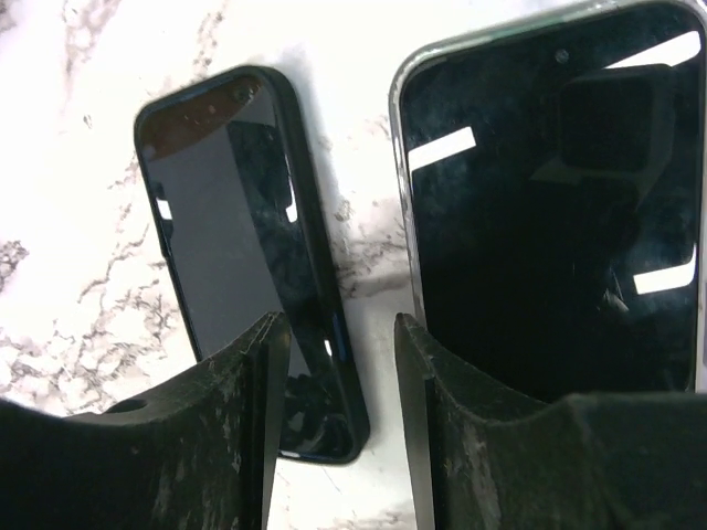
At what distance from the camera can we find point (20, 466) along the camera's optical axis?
0.122ft

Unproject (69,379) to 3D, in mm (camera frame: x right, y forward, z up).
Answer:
(-182, 271, -70)

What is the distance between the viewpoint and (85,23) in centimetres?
18.3

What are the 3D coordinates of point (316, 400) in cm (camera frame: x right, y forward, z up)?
(-1.6, 16.6, -5.1)

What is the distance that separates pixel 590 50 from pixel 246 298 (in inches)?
5.28

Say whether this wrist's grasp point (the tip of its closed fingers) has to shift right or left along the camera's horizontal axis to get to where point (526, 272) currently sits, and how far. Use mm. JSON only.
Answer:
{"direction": "right", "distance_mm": 53}

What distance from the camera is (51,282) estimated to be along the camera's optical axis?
0.250m

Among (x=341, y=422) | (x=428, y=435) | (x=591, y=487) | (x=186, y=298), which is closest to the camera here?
(x=591, y=487)

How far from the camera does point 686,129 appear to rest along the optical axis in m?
0.096

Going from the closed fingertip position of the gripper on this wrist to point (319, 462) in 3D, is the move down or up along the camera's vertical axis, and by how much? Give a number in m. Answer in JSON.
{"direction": "down", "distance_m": 0.060}

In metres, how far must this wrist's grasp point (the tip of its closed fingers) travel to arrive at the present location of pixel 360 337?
0.016

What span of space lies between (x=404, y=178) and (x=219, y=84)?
7.4cm

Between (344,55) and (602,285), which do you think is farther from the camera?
(344,55)

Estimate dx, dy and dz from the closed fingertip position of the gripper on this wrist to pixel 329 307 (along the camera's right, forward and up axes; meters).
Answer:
(-0.004, 0.004, 0.006)

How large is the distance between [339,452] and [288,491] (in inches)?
2.21

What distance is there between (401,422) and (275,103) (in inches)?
4.82

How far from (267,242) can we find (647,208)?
11.5 cm

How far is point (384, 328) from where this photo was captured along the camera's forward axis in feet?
0.513

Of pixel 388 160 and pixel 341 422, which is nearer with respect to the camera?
pixel 388 160

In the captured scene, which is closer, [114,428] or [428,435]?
[114,428]

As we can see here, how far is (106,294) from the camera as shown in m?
0.228

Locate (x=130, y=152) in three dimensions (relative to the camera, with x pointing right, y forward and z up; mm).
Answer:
(-101, 192, 51)

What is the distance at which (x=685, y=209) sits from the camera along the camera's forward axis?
0.100m

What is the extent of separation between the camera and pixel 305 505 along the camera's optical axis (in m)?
0.203

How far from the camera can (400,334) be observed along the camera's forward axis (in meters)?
0.135

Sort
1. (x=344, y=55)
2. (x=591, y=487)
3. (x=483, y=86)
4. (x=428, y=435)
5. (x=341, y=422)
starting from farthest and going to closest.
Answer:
(x=341, y=422) > (x=344, y=55) > (x=483, y=86) > (x=428, y=435) > (x=591, y=487)

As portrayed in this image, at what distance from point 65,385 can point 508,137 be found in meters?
0.300
